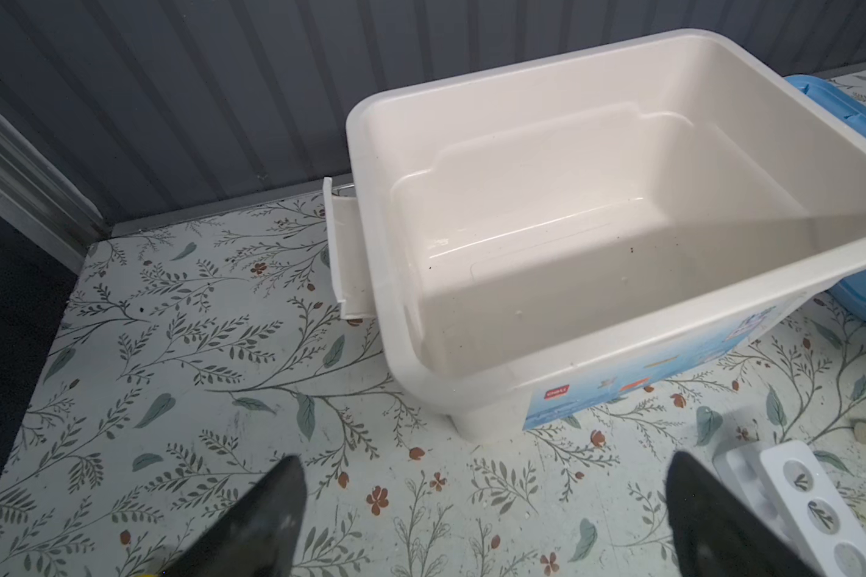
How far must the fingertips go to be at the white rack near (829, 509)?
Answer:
The separation between the fingertips and the white rack measures 11.5 inches.
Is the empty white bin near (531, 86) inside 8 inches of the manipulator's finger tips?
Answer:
no
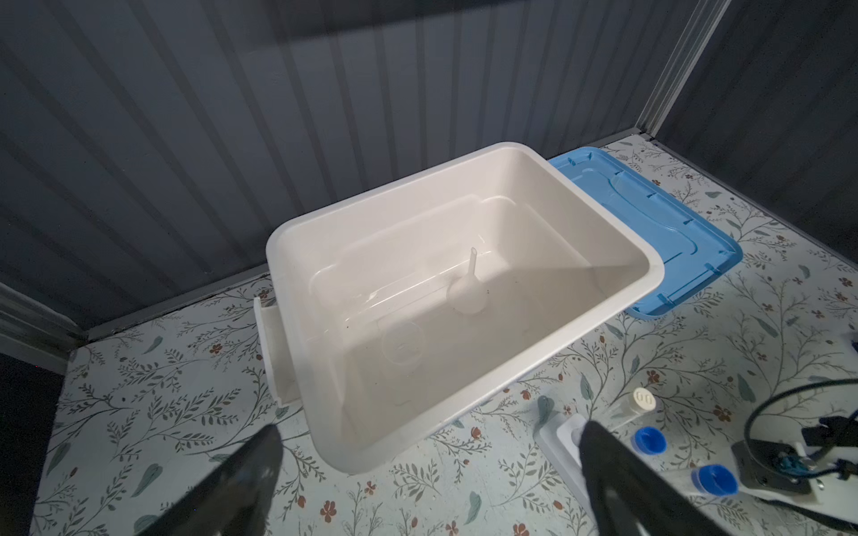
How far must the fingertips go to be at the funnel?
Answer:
The separation between the fingertips and the funnel measures 14.5 inches.
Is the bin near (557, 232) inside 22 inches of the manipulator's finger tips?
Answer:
yes
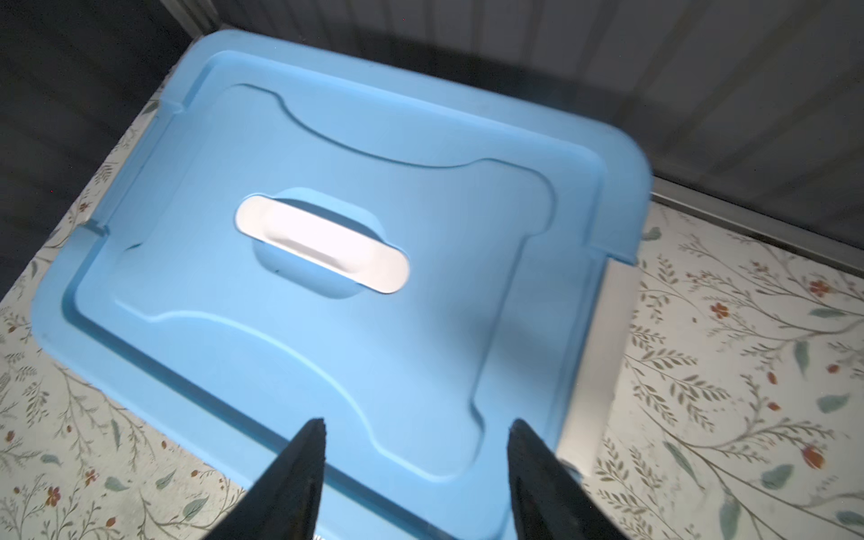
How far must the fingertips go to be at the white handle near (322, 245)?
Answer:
The separation between the fingertips and the white handle near (322, 245) measures 4.4 inches.
